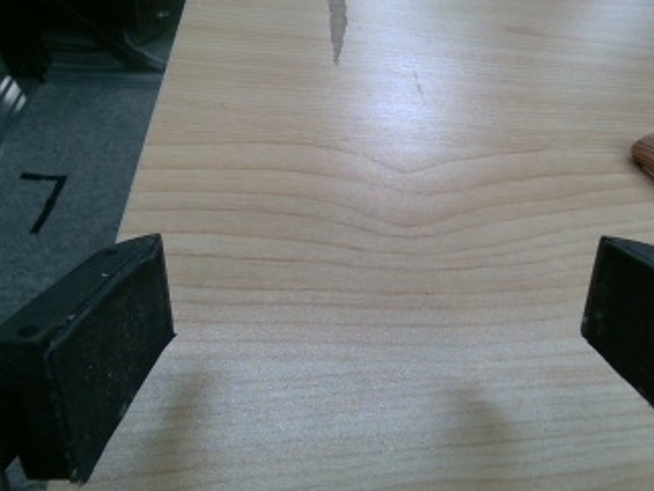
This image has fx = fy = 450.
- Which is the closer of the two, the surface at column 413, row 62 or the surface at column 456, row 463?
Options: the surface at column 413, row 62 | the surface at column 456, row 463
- the surface at column 456, row 463
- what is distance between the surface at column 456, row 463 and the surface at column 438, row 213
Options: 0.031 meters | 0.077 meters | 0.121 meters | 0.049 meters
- 0.077 meters
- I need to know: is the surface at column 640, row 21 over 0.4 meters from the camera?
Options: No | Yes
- No
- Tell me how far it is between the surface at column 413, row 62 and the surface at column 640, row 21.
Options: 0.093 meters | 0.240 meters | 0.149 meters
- 0.149 meters
